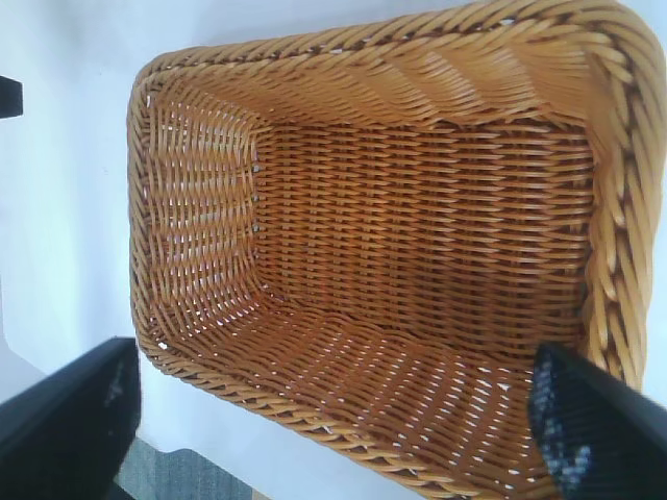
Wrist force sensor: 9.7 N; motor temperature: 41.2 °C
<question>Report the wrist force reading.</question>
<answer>The wrist force reading is 9.7 N.</answer>
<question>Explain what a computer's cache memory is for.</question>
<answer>Cache memory keeps frequently used data close to the processor so it can be reached quickly.</answer>
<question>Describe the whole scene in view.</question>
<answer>An empty, rectangular woven basket sits on a pale surface, seen from above. Two dark, blurry gripper fingers show at the lower left and lower right, and a patch of greenish-grey is visible near the bottom edge.</answer>
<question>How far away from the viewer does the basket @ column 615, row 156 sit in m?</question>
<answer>I'd say 0.165 metres.</answer>
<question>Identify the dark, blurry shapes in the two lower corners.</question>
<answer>They appear to be the fingers of the gripper.</answer>
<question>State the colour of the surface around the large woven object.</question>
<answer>The surface is a pale bluish white.</answer>
